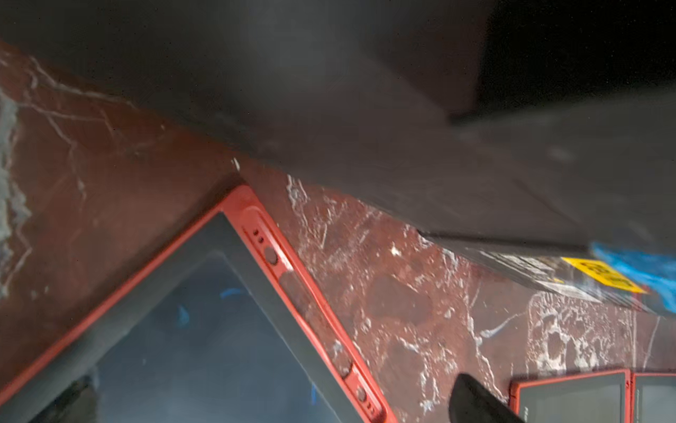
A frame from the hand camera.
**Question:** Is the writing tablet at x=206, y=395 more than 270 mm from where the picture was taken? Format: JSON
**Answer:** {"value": false}

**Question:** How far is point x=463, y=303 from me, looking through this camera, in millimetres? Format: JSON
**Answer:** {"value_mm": 241}

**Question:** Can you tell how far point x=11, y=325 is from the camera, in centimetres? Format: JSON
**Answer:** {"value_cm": 9.0}

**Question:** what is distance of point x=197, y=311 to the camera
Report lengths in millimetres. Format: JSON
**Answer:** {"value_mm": 125}

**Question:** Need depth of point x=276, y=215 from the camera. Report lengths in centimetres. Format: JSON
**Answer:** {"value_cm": 15.0}

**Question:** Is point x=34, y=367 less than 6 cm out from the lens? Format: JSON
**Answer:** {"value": false}

